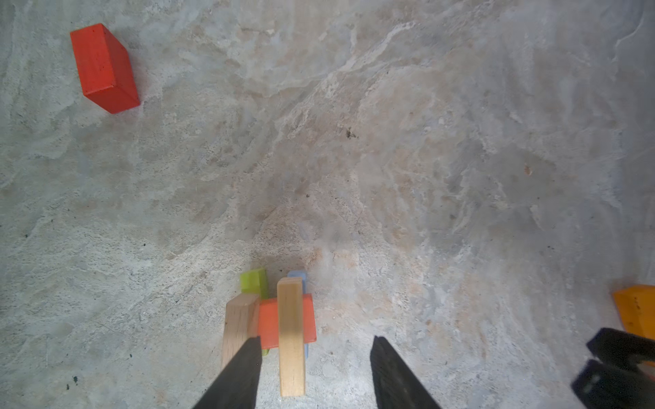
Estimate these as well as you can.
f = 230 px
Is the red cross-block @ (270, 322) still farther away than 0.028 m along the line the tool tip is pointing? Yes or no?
yes
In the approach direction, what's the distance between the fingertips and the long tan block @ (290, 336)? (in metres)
0.030 m
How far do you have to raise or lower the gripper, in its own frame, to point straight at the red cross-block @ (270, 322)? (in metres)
down by 0.048 m
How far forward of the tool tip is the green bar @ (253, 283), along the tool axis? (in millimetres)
80 mm
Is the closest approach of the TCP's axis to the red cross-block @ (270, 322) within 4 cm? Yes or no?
no
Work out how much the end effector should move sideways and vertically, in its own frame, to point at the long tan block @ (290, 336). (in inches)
left by 0.6 in / down by 1.2 in
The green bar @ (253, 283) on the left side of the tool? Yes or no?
yes
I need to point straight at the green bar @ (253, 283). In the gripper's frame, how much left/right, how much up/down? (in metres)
left by 0.048 m / down by 0.037 m
